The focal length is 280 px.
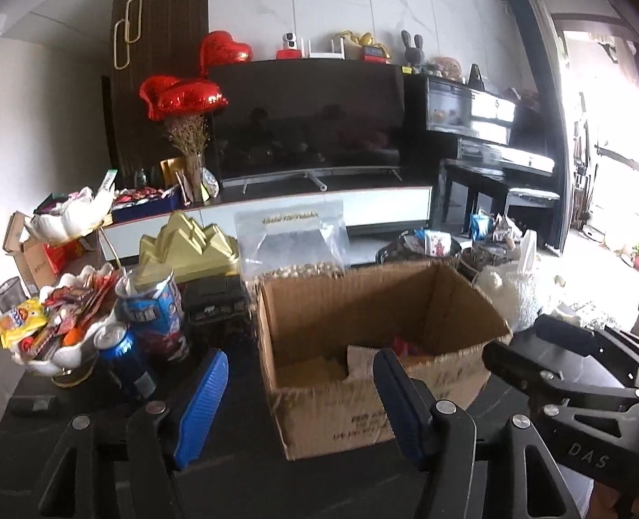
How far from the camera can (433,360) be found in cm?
19.4

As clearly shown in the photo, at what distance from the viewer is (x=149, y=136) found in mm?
1335

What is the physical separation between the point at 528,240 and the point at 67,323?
805 millimetres

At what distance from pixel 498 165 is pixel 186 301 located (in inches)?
72.26

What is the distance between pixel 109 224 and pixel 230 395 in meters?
1.372

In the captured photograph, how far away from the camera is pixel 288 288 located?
30.5cm

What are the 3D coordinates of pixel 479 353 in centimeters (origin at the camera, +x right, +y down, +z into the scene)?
(14.2, 7.9, 20.3)

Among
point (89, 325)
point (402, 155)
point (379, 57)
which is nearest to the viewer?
point (89, 325)

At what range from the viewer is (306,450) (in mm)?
235

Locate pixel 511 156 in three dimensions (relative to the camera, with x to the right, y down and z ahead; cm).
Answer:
(125.8, -69.7, 140.0)

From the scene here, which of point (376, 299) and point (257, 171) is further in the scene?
point (257, 171)

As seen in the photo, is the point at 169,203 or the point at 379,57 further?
the point at 379,57

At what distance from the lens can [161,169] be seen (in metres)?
1.388

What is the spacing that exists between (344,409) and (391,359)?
0.125 meters

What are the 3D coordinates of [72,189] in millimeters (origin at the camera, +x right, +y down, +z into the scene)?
(-2533, -810, 1950)

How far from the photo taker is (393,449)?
0.255m

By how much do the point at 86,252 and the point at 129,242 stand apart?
1294 mm

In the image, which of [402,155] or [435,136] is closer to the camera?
[435,136]

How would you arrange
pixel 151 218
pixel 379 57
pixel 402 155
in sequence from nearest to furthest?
pixel 151 218 → pixel 379 57 → pixel 402 155

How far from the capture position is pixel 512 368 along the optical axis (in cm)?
10.8

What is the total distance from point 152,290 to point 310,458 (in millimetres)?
290

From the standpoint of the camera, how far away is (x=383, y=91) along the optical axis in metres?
1.470

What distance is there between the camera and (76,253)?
1807 millimetres
